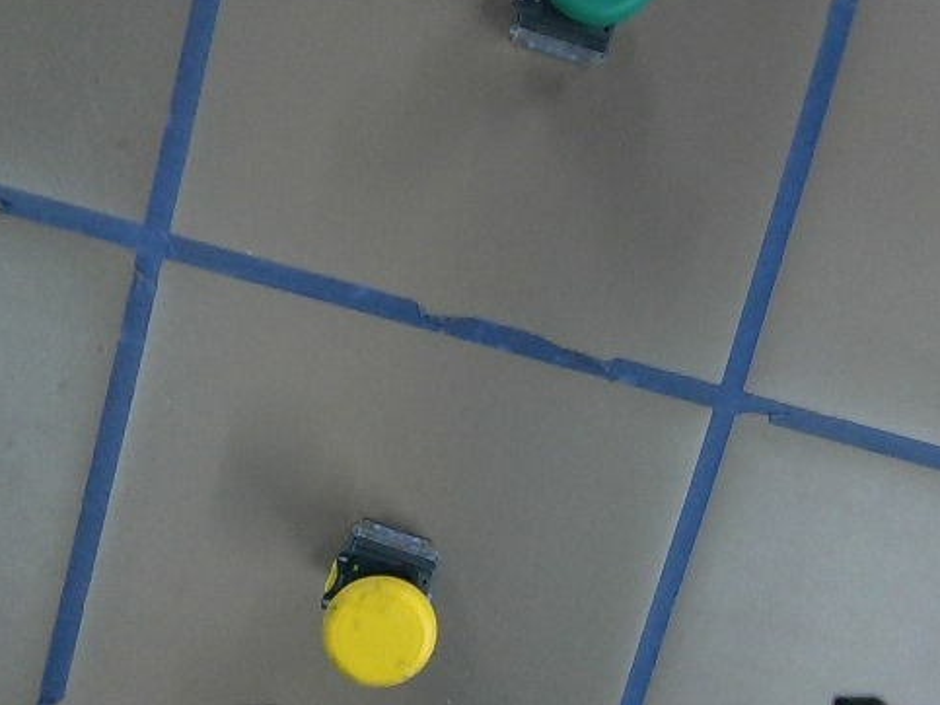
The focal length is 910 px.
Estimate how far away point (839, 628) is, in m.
0.40
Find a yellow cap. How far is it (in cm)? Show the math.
Location: (382, 620)
Edge pixels: (341, 591), (419, 670)
Apparent size = √((419 - 341)² + (670 - 591)²) = 111 px
Real size ≈ 3.7 cm
Depth = focal length × real size / apparent size = 910 × 3.7 / 111 = 30.3 cm
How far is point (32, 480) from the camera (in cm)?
36.1
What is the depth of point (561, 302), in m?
0.36
